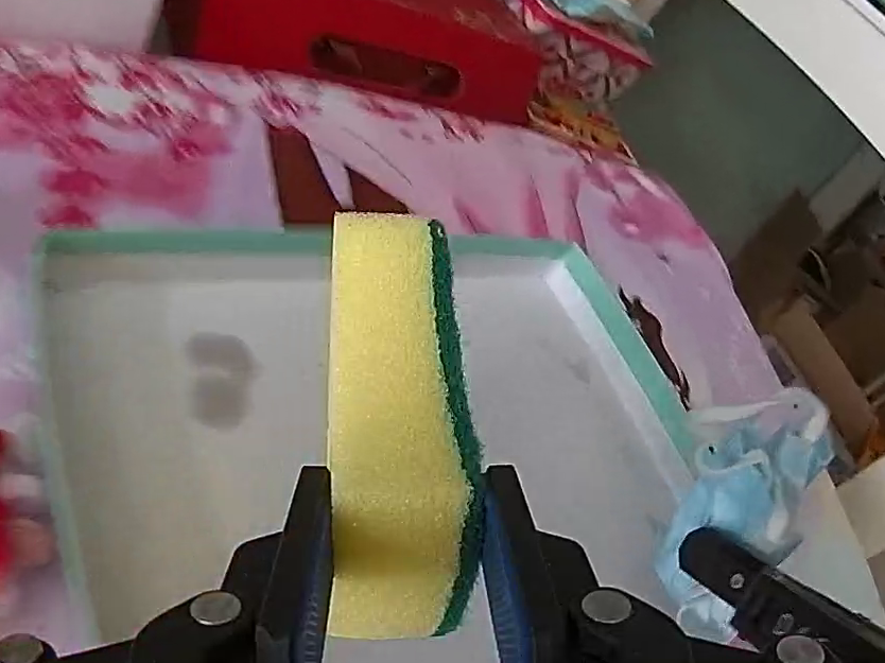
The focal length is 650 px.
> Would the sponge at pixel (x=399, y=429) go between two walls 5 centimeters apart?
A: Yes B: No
A: Yes
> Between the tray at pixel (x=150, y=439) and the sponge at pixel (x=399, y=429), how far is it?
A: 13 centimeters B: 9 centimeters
A: 13 centimeters
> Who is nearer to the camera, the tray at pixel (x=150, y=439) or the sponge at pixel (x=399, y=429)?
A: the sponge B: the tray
A: the sponge
